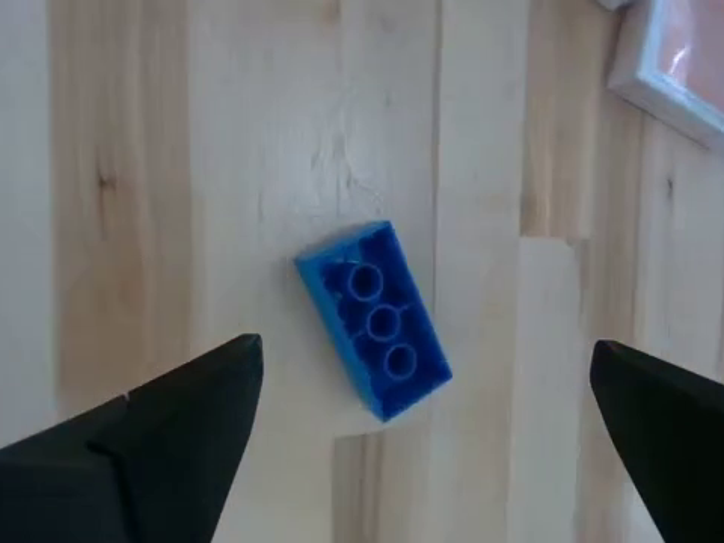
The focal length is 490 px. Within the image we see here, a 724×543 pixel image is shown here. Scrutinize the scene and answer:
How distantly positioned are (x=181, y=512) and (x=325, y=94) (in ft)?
0.479

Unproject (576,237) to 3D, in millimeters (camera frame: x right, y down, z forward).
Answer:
(104, -16, 232)

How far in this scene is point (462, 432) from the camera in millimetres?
213

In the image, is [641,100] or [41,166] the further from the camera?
[641,100]

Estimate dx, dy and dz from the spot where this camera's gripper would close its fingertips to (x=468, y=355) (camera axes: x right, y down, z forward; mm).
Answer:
(31, 17, 103)

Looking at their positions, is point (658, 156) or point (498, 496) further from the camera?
point (658, 156)

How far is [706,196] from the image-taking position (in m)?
0.268

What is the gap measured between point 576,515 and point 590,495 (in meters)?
0.012

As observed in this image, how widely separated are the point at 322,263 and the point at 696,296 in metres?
0.233

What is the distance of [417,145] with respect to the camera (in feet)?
0.640

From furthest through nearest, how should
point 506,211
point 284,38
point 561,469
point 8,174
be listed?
point 561,469 > point 506,211 > point 284,38 > point 8,174

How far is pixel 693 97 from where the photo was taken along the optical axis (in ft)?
0.755

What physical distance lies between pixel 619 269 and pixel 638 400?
0.587ft

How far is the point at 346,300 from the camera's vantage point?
0.164 meters

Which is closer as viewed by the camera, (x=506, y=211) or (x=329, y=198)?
(x=329, y=198)

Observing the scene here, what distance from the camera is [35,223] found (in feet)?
0.485

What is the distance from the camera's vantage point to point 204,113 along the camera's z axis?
0.164m

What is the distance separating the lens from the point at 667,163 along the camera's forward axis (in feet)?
0.832

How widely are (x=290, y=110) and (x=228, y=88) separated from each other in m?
0.022

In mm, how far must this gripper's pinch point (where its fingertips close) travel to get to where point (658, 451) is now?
46

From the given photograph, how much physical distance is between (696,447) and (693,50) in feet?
0.759

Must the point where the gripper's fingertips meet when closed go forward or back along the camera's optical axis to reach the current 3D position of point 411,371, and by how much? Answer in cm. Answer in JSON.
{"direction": "forward", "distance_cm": 6.1}

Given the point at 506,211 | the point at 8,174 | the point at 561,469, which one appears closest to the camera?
the point at 8,174

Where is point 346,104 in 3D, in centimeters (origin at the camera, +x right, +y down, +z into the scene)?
(-0.6, -6.2, 18.2)

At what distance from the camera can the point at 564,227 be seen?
228 millimetres

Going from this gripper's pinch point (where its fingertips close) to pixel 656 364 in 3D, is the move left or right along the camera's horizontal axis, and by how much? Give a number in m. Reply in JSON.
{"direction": "right", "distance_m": 0.039}

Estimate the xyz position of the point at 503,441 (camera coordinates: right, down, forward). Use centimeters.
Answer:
(6.5, 7.8, 22.2)
